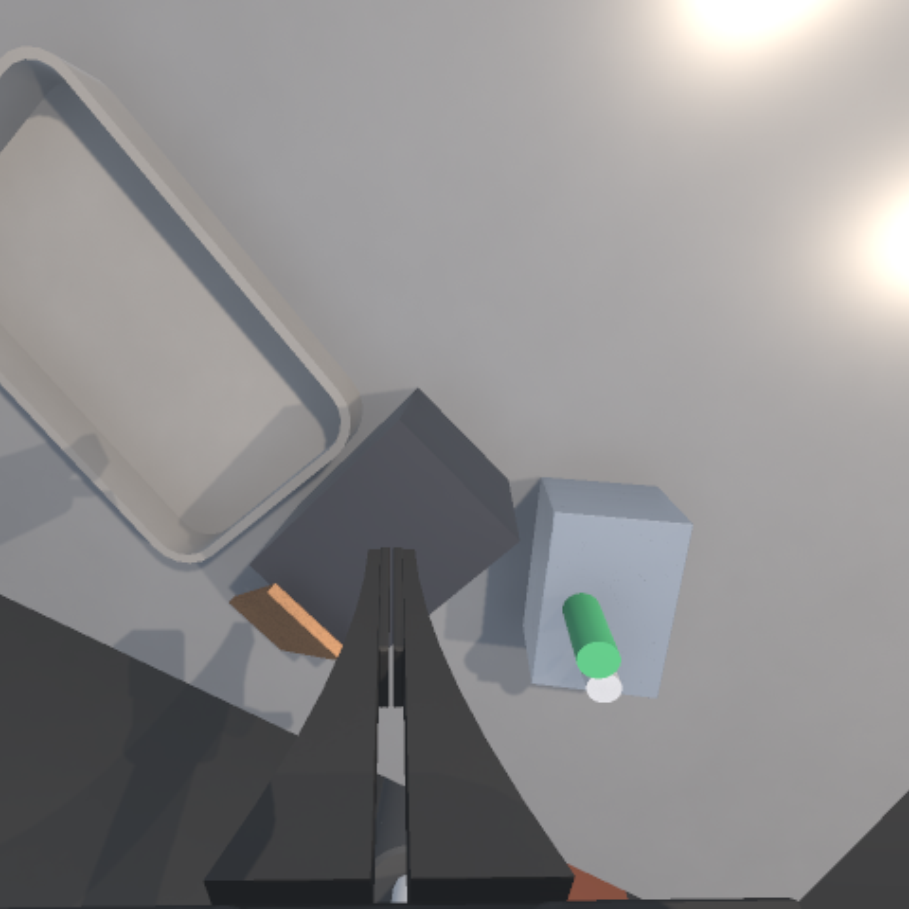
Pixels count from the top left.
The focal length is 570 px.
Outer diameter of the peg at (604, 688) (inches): 0.7
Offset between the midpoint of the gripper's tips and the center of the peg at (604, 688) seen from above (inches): 6.4
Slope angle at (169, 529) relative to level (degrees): 90
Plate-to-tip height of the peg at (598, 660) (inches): 1.7
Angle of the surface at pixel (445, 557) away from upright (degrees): 90
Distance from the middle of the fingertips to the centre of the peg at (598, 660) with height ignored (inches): 5.1
